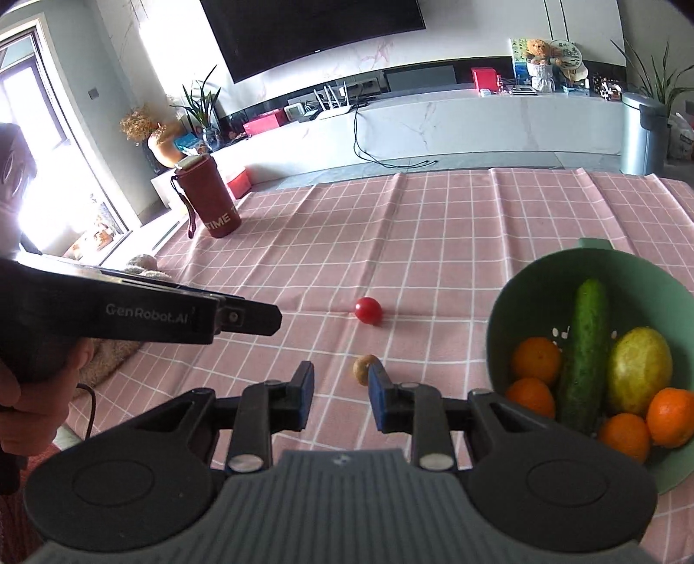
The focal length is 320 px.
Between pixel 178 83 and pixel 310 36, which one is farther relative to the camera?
pixel 178 83

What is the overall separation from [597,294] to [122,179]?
2892 millimetres

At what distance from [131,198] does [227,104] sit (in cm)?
114.1

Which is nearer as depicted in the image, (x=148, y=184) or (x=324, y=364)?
(x=324, y=364)

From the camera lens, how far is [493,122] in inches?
52.14

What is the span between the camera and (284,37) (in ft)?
4.512

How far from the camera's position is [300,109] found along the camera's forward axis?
5.832 feet

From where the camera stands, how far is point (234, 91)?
1.793 metres

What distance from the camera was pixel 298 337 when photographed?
1.128ft

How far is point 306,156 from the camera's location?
69.73 inches

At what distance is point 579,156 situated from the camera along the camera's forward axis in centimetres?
121.1

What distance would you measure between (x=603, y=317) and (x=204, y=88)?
2401 millimetres

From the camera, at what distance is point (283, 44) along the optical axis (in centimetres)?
140.7

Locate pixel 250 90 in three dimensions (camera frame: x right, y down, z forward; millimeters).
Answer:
(-593, -1316, 1766)

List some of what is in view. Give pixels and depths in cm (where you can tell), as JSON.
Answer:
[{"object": "yellow-green pear-like fruit", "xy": [638, 369]}, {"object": "long cucumber", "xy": [584, 352], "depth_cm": 17.6}]

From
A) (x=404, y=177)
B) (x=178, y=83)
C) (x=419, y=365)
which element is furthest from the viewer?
(x=178, y=83)

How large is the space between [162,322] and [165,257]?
2.010 feet

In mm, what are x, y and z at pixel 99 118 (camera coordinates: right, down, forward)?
(-1918, -1371, 1751)
